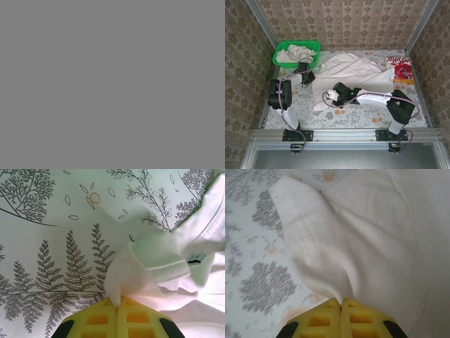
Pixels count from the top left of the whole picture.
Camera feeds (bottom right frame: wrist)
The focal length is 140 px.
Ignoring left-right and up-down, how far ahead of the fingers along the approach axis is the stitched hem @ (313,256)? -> about 5.5 cm
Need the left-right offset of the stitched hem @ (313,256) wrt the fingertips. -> left 2.6 cm
